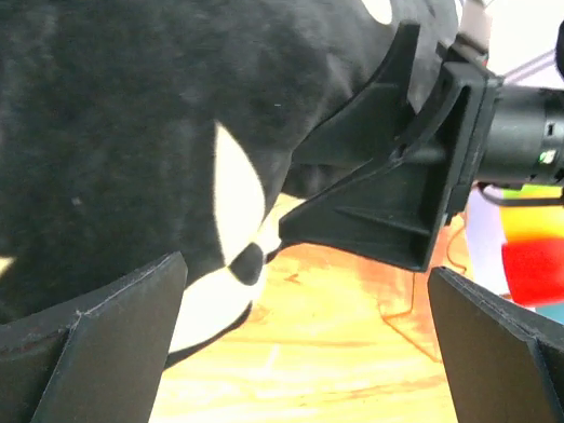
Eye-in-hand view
farthest of the point at (297, 284) and the point at (84, 376)	the point at (297, 284)
sensor-to-point at (86, 175) distance	21.5 cm
range to the point at (254, 264)	27.5 cm
nearest to cam (the point at (81, 177)|the point at (293, 353))	the point at (81, 177)
measured depth of the point at (304, 212)	21.9 cm
Euclidean distance the point at (304, 212) to the point at (81, 177)	11.2 cm
point-to-point distance the point at (86, 175)–the point at (84, 376)	15.0 cm
